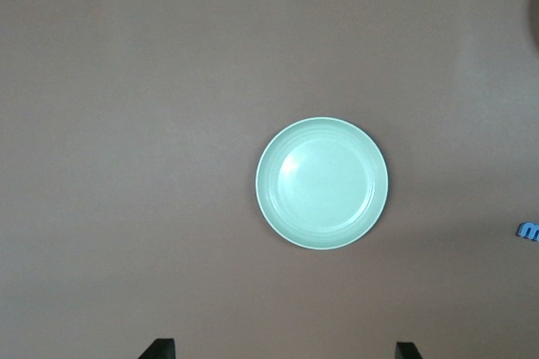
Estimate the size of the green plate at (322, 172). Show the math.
Real span ≈ 20.0 cm
Edge pixels: (321, 117), (321, 249)
Apparent span = 249 - 117 = 132 px
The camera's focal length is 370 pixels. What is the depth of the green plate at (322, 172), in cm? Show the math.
Distance from the camera = focal length × real span / apparent span = 370 × 20.0 / 132 = 56.1 cm
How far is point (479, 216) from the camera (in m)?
0.59
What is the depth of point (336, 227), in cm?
59.0
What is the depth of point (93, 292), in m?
0.63
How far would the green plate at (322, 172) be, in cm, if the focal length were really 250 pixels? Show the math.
Distance from the camera = focal length × real span / apparent span = 250 × 20.0 / 132 = 37.9 cm
